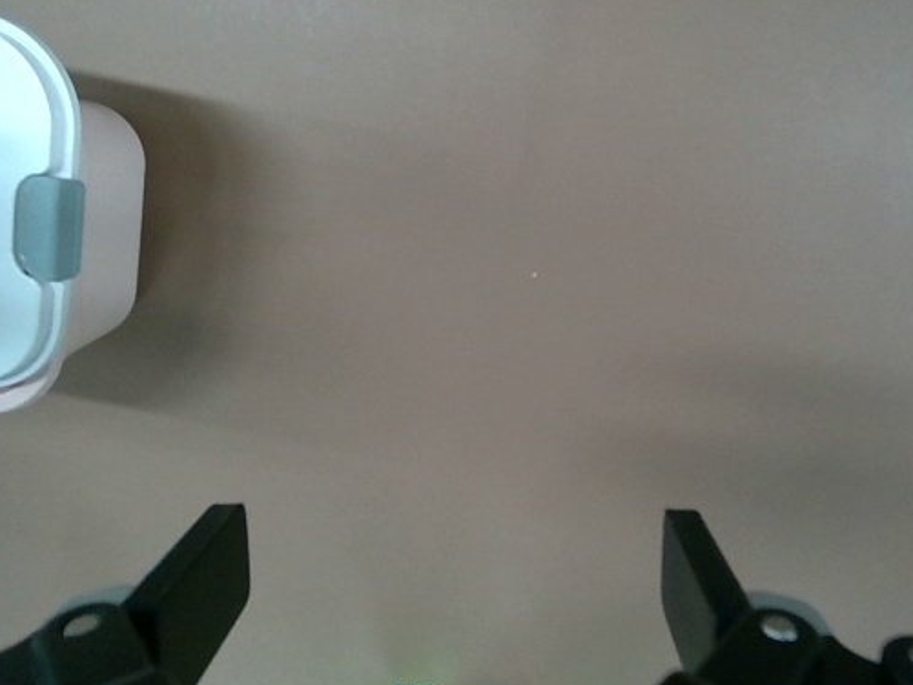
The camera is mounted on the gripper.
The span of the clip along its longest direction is 6.7 cm.
